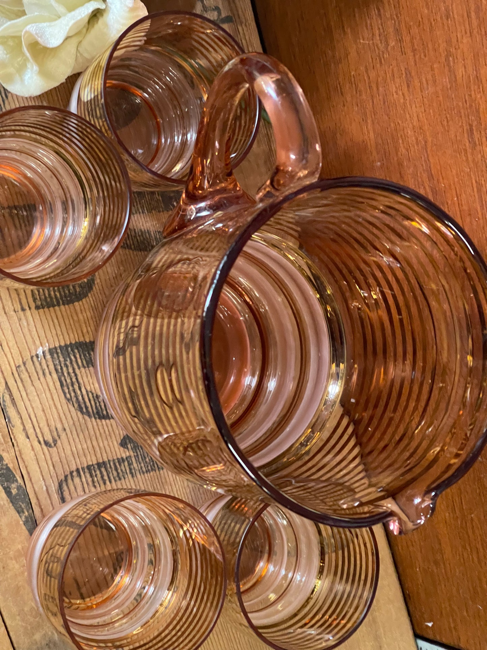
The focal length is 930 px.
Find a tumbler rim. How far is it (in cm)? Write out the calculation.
Location: (105, 79)
Edges: (156, 11), (184, 184)
Apparent span = sqrt((184 - 156)**2 + (184 - 11)**2) = 175 px
Actual span ~ 7.6 cm
Distance from the camera = focal length * actual span / apparent span = 930 * 7.6 / 175 = 40.4 cm
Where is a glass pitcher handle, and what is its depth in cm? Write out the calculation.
Location: (219, 133)
Edges: (167, 234), (292, 75)
Apparent span = sqrt((292 - 167)**2 + (234 - 75)**2) = 202 px
Actual span ~ 6.9 cm
Distance from the camera = focal length * actual span / apparent span = 930 * 6.9 / 202 = 31.8 cm
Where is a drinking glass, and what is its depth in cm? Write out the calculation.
Location: (161, 95)
Edges: (133, 187), (189, 13)
Apparent span = sqrt((189 - 133)**2 + (187 - 13)**2) = 183 px
Actual span ~ 8.4 cm
Distance from the camera = focal length * actual span / apparent span = 930 * 8.4 / 183 = 42.7 cm
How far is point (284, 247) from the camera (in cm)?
37.7
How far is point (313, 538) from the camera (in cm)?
44.9
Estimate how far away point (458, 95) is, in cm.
39.1
